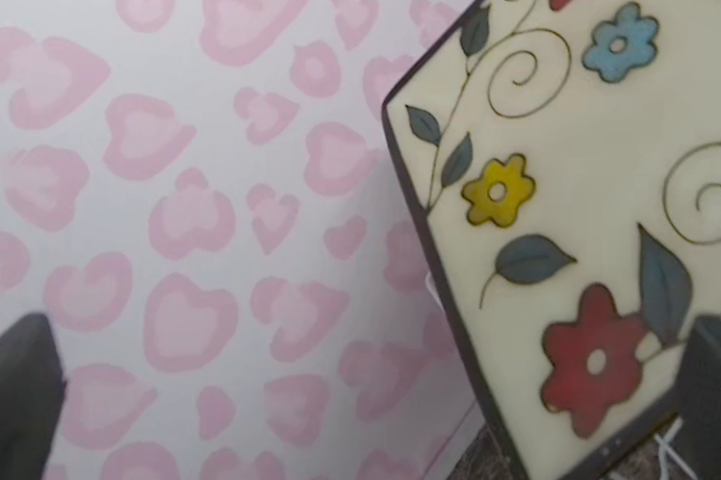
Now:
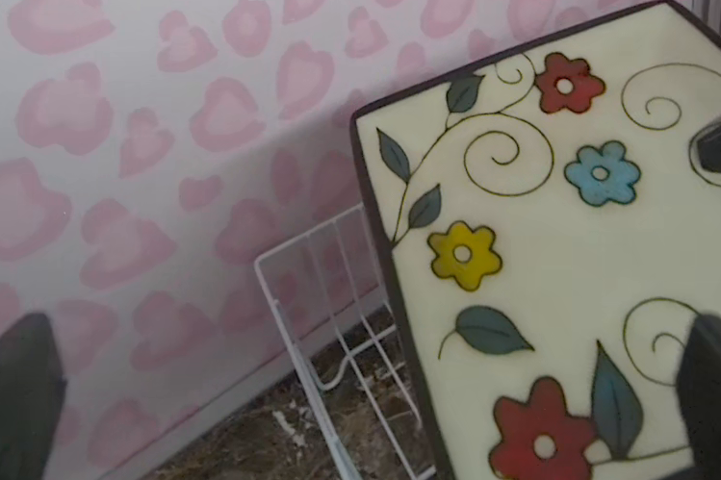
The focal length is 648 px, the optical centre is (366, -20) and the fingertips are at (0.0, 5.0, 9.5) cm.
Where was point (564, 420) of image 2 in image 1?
[614, 324]
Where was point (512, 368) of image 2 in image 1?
[557, 290]
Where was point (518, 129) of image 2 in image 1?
[533, 40]
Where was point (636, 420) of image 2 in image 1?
[685, 296]
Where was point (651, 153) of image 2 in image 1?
out of view
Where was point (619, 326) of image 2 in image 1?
[658, 198]
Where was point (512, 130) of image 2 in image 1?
[528, 44]
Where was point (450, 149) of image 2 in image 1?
[474, 93]
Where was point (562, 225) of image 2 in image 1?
[588, 117]
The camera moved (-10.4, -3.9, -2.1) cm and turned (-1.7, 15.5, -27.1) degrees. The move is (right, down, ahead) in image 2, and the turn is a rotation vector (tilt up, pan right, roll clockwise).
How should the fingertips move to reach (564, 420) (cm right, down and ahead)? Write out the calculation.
Same point in image 1: (614, 324)
Lens distortion: small
Without the rotation = (614, 324) rotated by (1.7, -15.5, 27.1) degrees = (264, 322)
Disparity in x = 264 − 564 = -300 px
Pixels from centre = 264 − 366 = -102 px
Depth = (focal length × move right − pixels from centre × move ahead) ÷ disparity = (648 × (-10.4) − (-102) × (-2.1)) ÷ (-300) = (-6739.2 − 214.2) ÷ (-300) = -6953.4 ÷ (-300) = 23.2 cm
Right of the camera ≈ 7.1 cm
Down from the camera ≈ 14.8 cm
Offset = (right, down, depth) − fingertips = (7.1, 14.8, 23.2) − (0.0, 5.0, 9.5) = (7.1, 9.8, 13.7) cm
Would closing now pinch that exact spot? no
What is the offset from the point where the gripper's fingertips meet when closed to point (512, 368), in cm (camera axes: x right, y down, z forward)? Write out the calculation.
Same point in image 1: (557, 290)
Lens distortion: small
Without the rotation = (557, 290) rotated by (1.7, -15.5, 27.1) degrees = (230, 275)
Disparity in x = 230 − 512 = -282 px
Pixels from centre = 230 − 366 = -136 px
Depth = (focal length × move right − pixels from centre × move ahead) ÷ disparity = (648 × (-10.4) − (-136) × (-2.1)) ÷ (-282) = (-6739.2 − 285.6) ÷ (-282) = -7024.8 ÷ (-282) = 24.9 cm
Right of the camera ≈ 5.6 cm
Down from the camera ≈ 14.0 cm
Offset = (right, down, depth) − fingertips = (5.6, 14.0, 24.9) − (0.0, 5.0, 9.5) = (5.6, 9.0, 15.4) cm
Would closing now pinch that exact spot? no
